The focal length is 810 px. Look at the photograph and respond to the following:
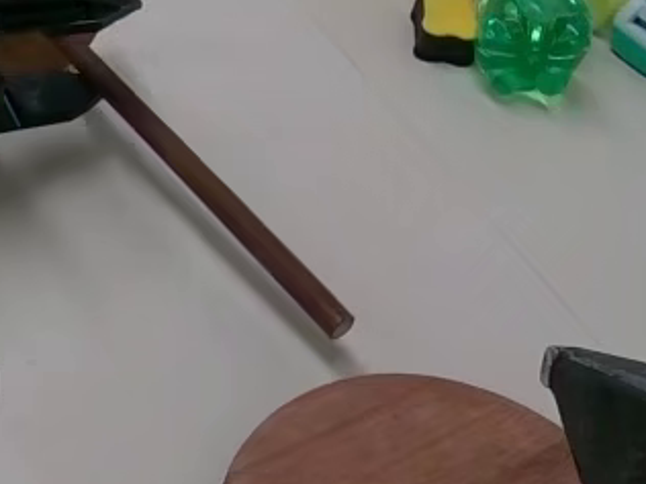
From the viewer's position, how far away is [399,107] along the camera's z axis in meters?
0.474

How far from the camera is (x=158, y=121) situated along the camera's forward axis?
0.367m

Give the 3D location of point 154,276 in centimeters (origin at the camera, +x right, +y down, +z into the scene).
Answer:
(-7.0, 1.4, 33.1)

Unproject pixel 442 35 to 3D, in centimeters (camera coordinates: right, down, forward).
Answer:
(7.0, -12.3, 51.2)

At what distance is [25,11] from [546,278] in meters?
0.251

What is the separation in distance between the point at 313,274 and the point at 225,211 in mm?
47

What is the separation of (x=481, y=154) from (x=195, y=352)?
0.215m

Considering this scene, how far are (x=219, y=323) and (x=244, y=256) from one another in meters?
0.043

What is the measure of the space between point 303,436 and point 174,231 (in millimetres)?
126

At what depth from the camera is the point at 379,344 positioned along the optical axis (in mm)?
325

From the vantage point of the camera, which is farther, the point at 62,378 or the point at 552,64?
the point at 552,64

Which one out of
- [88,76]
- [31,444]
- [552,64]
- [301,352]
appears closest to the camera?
[31,444]

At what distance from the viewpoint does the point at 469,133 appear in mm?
465

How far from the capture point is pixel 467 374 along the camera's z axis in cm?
32.0

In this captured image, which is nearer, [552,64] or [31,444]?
[31,444]

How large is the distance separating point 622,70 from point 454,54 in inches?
4.52

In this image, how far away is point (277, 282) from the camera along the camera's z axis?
1.119 ft

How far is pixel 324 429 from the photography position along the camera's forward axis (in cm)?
27.1

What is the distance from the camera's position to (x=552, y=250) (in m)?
0.393

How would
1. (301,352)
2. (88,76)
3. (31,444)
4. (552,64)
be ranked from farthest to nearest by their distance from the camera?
(552,64) > (88,76) > (301,352) > (31,444)

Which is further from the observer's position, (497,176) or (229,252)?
(497,176)

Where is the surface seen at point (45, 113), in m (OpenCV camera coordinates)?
(-0.126, -0.059, 0.361)

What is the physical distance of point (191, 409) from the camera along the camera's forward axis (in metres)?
0.282
